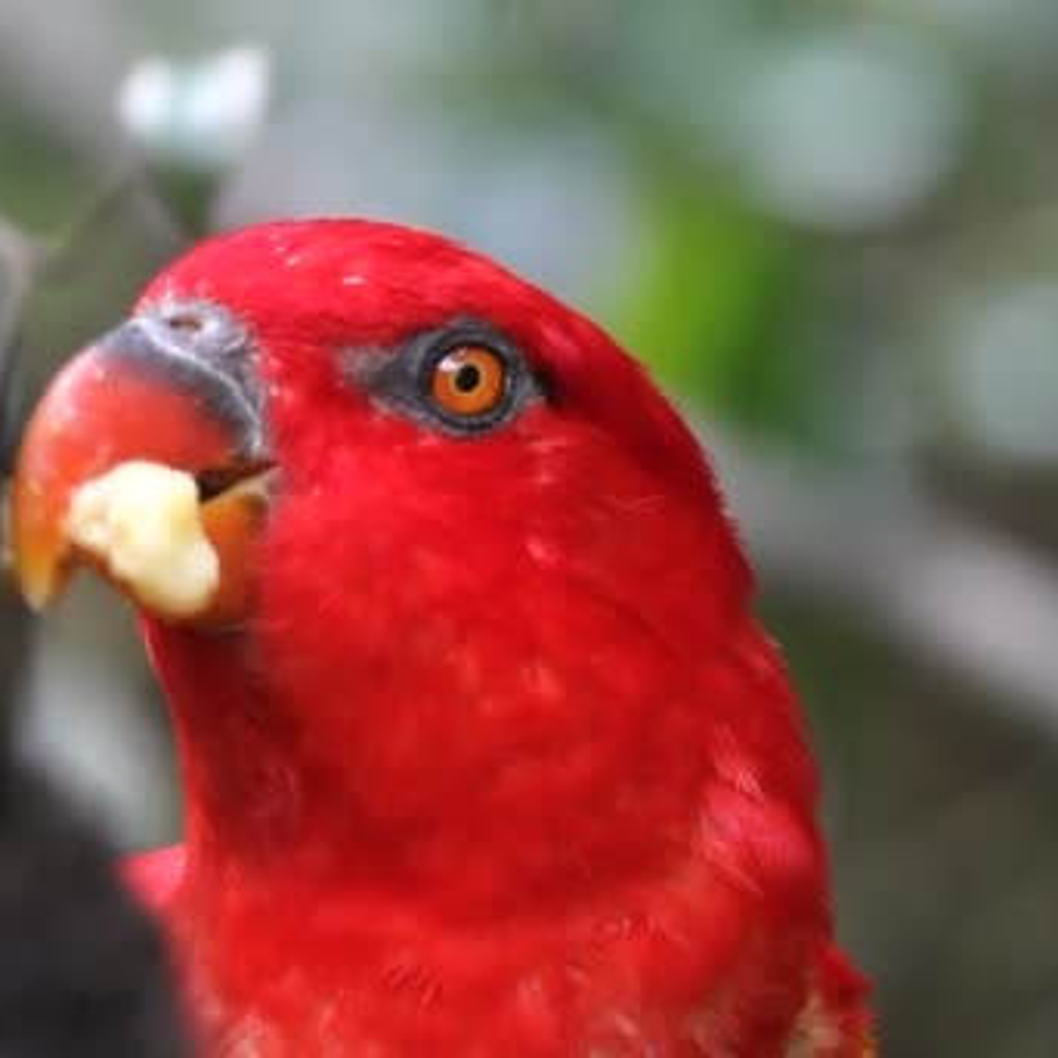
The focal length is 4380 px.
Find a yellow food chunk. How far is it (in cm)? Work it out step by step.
Position in the image: (146, 536)
Endpoints: (97, 477), (205, 607)
Apparent size = √((205 - 97)² + (607 - 477)²) = 169 px
Real size ≈ 1.4 cm
Distance = focal length · real size / apparent size = 4380 · 1.4 / 169 = 36.3 cm
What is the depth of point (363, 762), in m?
0.375
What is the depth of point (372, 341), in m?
0.378
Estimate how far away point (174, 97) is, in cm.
44.1
